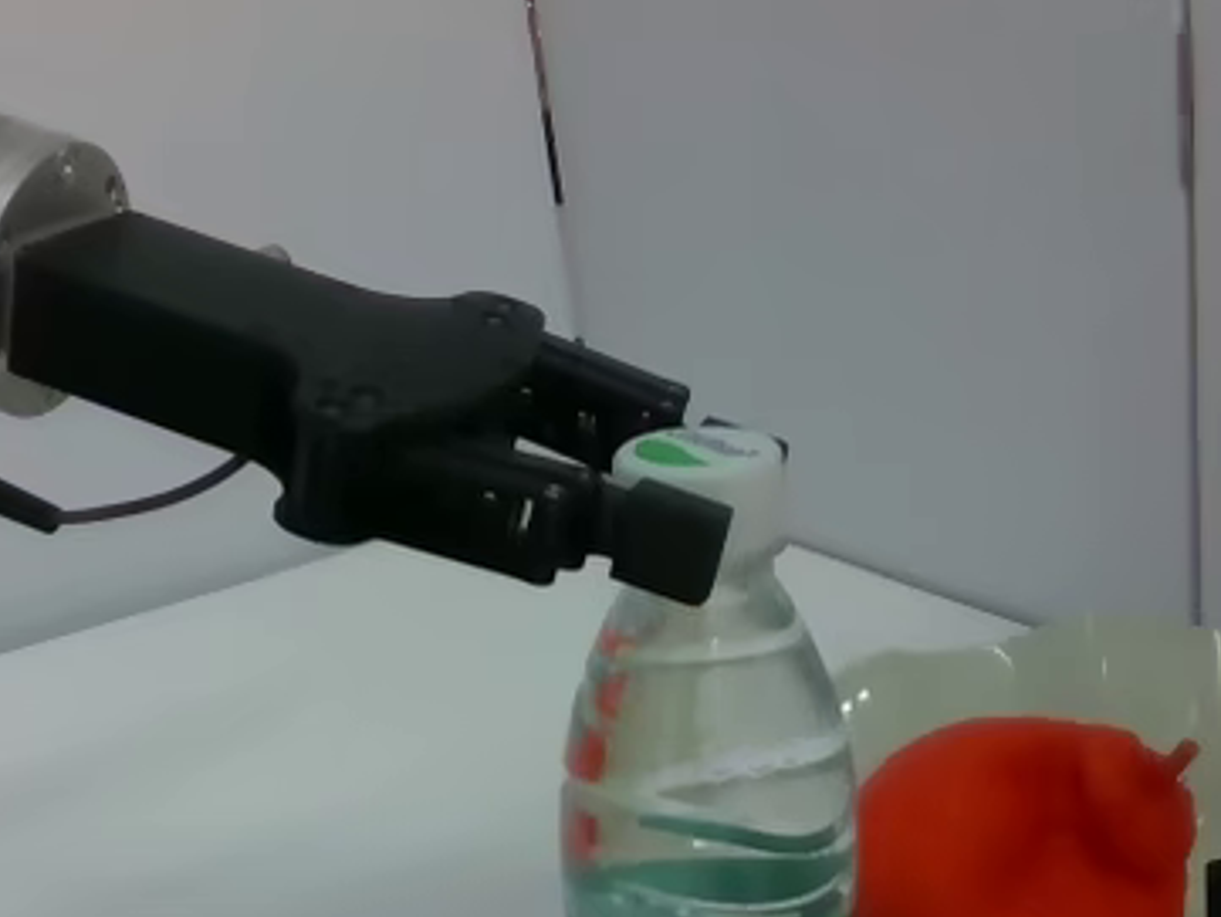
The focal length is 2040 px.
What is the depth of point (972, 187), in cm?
72.9
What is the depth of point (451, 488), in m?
0.375
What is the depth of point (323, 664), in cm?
85.5
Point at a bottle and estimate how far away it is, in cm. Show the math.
Location: (711, 786)
Endpoints: (566, 859), (854, 859)
Size in the image = 854 - 566 = 288 px
True size ≈ 5.8 cm
Depth = focal length * true size / size in the image = 2040 * 5.8 / 288 = 41.1 cm
